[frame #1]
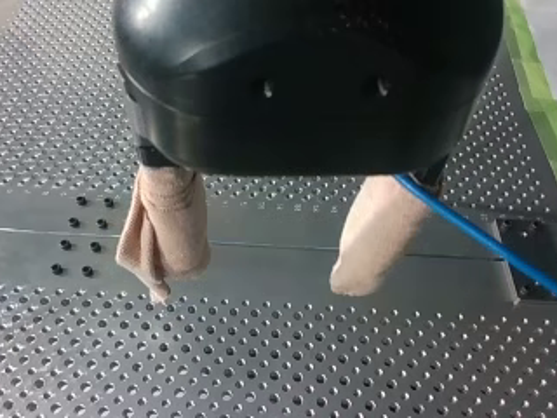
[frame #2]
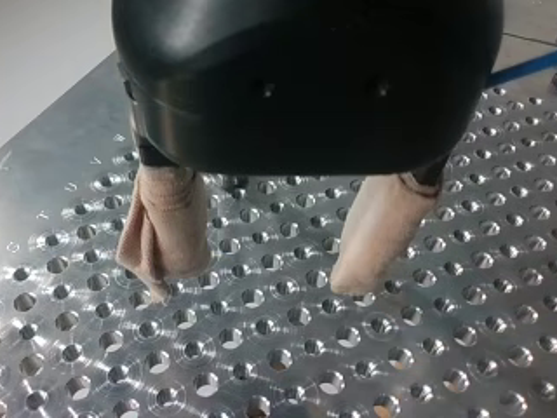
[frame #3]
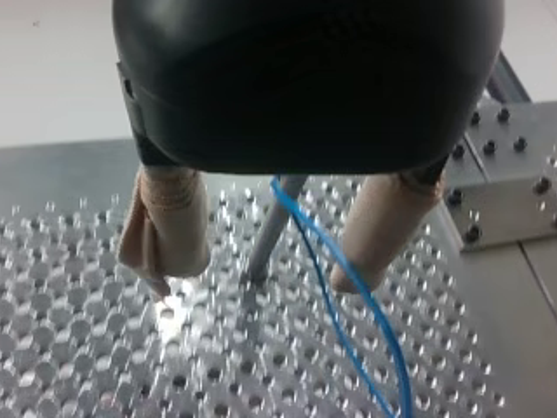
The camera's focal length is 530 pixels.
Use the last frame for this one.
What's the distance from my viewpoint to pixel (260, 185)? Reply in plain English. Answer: It's 37 cm away.
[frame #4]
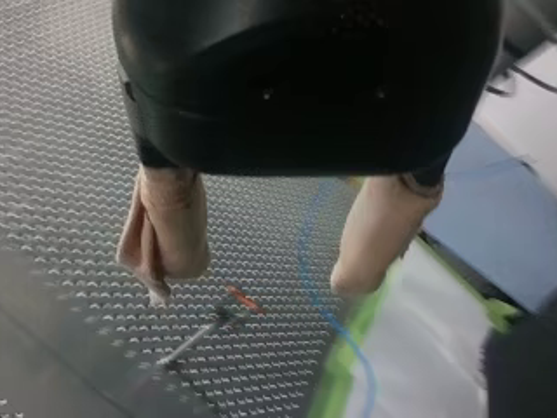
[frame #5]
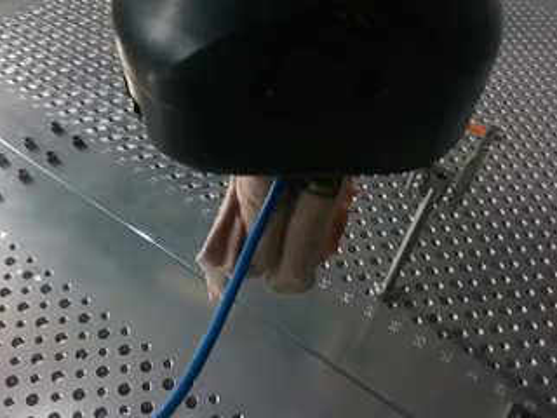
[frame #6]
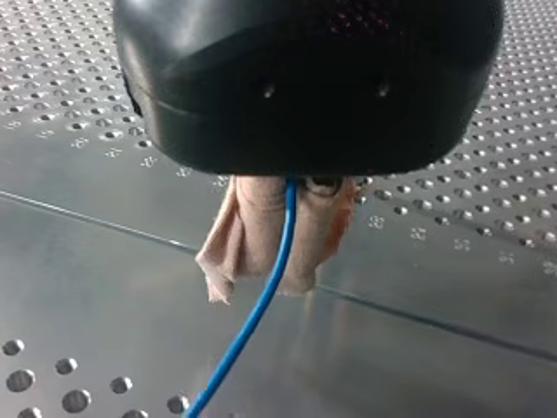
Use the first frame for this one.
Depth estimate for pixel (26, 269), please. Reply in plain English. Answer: I'd say 51 cm.
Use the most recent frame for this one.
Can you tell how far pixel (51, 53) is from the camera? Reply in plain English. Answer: It's roughly 37 cm from the lens.
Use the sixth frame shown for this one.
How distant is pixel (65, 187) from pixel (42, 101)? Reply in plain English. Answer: My estimate is 9 cm.
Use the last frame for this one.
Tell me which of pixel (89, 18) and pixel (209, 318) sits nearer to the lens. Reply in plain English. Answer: Pixel (209, 318) is closer.
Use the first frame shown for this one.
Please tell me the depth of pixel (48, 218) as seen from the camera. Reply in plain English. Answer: It's about 55 cm away.
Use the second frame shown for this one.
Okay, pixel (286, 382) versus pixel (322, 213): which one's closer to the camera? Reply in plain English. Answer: Pixel (286, 382) is closest.
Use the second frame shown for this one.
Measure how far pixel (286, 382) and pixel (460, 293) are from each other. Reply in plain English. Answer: They're about 8 cm apart.
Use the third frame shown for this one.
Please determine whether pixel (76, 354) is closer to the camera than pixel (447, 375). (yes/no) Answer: Yes
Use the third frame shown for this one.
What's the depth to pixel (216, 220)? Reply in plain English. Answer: Roughly 35 cm from the viewpoint.
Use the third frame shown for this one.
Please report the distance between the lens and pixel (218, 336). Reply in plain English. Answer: It's 31 cm away.
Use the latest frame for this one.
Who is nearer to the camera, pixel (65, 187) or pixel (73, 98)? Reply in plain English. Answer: pixel (65, 187)
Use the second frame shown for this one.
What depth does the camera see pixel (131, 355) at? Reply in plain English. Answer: That's 19 cm.
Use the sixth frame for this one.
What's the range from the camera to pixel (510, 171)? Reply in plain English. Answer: Somewhere near 32 cm.
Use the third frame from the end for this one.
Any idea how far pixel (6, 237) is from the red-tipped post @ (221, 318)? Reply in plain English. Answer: My estimate is 26 cm.
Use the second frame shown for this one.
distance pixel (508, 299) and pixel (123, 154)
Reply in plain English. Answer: About 19 cm apart.
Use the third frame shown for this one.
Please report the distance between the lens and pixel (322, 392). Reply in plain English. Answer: The camera is 31 cm from pixel (322, 392).
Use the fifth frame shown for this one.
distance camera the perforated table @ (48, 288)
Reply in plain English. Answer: That's 39 cm.
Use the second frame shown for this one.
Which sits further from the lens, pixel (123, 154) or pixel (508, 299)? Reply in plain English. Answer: Pixel (123, 154) sits farther back.
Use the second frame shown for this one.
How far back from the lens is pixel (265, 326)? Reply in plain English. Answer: 20 cm, roughly.
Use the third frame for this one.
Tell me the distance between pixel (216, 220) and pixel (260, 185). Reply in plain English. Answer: About 4 cm.
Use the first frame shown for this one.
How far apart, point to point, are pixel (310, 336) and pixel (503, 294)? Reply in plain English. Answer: It's about 20 cm.
